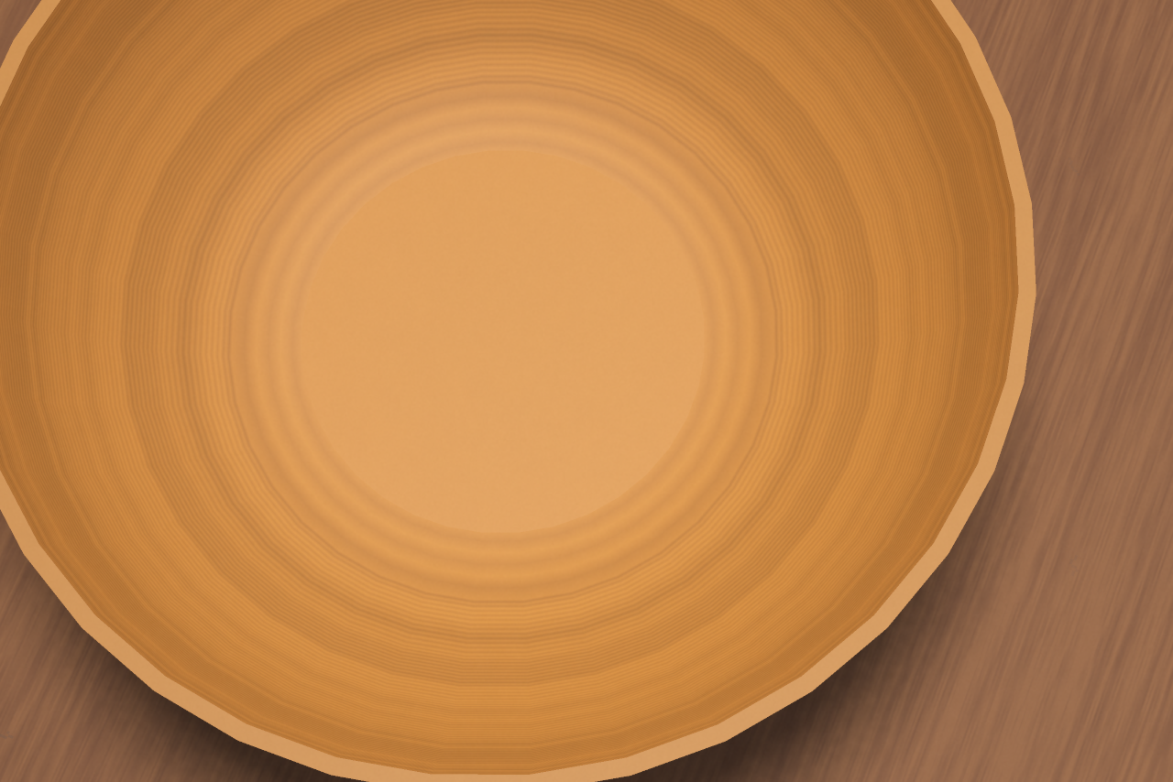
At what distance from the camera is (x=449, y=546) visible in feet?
1.585

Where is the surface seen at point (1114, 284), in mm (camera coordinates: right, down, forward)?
(102, -21, 501)

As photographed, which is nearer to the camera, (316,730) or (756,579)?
(316,730)

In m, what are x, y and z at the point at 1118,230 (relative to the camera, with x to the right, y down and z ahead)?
(0.103, -0.031, 0.504)

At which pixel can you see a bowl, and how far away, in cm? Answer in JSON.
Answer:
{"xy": [500, 358], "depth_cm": 49.4}

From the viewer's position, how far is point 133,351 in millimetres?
482

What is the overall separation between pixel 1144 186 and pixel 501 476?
138 millimetres

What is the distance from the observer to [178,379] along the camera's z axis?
486 mm

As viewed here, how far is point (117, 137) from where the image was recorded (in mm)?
484

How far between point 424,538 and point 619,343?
0.053m

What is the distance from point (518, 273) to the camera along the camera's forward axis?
1.638 feet

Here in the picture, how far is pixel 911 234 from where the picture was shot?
47.7 cm

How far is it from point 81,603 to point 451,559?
0.078 metres

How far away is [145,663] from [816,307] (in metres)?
0.144

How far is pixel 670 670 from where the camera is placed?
457 millimetres

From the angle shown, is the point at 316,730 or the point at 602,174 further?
the point at 602,174

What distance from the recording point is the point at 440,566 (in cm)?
48.1

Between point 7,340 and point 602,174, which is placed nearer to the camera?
point 7,340
